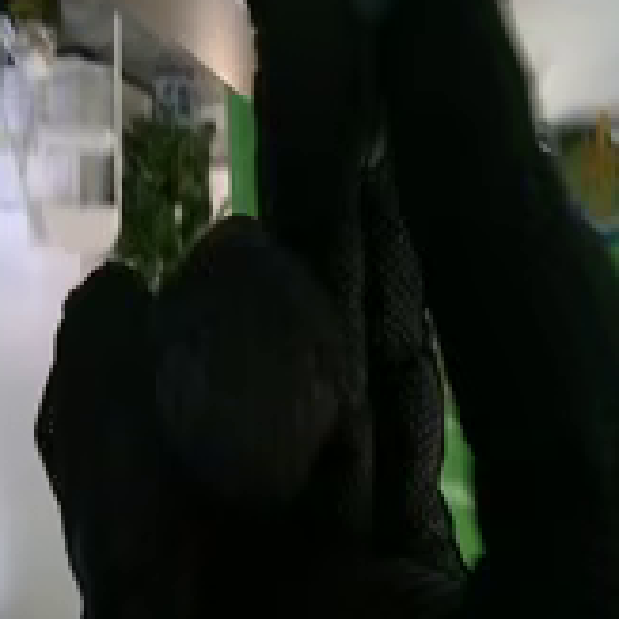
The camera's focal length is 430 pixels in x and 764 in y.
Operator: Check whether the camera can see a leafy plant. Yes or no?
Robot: Yes.
